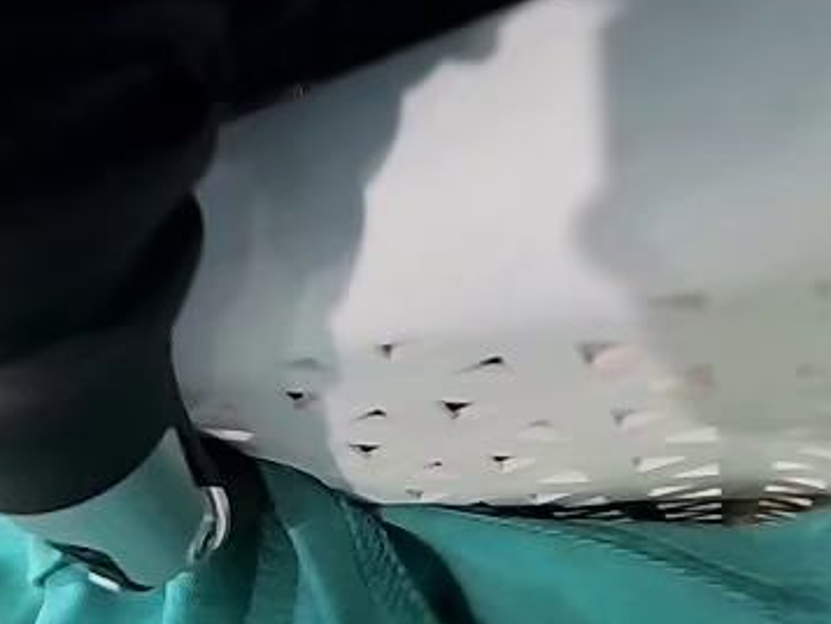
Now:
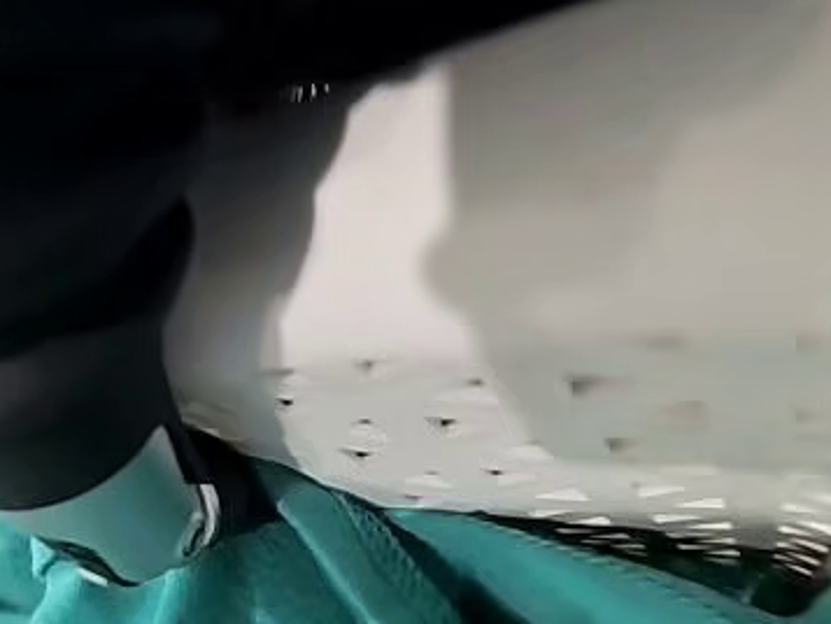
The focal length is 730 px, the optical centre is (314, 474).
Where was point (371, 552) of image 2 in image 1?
moved
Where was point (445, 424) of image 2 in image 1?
moved
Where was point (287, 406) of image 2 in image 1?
moved
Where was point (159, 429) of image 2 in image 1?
on the gripper
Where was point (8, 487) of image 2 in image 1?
on the gripper
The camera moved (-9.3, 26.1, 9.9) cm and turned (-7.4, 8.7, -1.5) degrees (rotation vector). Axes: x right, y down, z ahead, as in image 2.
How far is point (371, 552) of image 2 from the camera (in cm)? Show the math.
Match in image 1: it moved, so can't triangulate
Depth by eye ~ 10.7 cm
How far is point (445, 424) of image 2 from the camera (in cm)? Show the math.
Match in image 1: it moved, so can't triangulate
Depth by eye ~ 8.6 cm
